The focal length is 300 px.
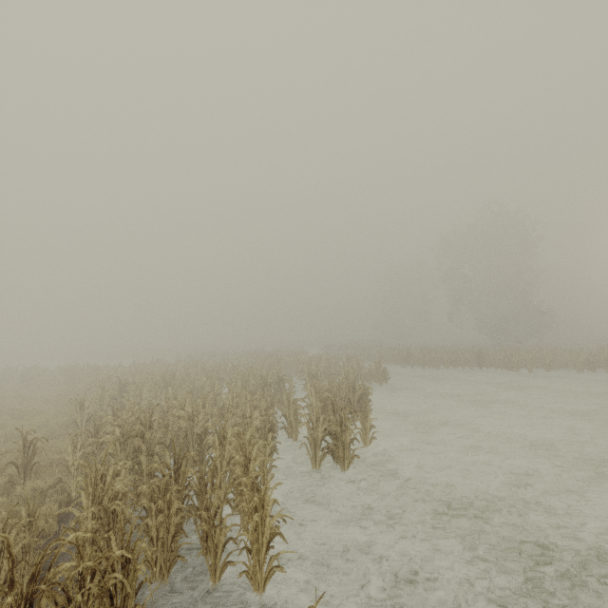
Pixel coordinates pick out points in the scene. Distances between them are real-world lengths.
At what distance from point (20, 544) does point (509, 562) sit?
7465 mm

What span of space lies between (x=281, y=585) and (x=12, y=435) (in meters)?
11.8

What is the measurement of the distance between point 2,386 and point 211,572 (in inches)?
1124

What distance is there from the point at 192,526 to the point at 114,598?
3.12 m

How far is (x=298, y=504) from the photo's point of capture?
6938 millimetres

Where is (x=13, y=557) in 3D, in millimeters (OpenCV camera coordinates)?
(-2773, 2419, 2904)

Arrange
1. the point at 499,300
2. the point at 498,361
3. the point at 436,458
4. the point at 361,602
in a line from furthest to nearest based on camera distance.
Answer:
the point at 499,300
the point at 498,361
the point at 436,458
the point at 361,602

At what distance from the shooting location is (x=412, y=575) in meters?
4.93

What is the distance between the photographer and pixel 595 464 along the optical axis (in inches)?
342

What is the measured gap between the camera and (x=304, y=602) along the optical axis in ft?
14.6

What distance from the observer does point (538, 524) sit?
6.15 metres

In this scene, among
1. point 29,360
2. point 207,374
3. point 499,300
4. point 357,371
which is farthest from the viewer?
point 29,360

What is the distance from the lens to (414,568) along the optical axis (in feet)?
16.6

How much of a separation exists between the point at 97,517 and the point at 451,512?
6.77 meters

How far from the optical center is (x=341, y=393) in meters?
13.5

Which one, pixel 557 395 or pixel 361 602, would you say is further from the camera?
pixel 557 395

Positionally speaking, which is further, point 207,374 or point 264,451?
point 207,374

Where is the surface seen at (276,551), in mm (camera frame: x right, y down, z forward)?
(-487, 4455, 5473)

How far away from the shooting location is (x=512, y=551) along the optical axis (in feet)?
17.8

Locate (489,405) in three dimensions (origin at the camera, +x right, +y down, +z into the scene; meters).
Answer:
(9.16, 4.99, 14.99)

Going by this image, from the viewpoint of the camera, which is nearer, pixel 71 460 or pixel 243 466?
pixel 243 466
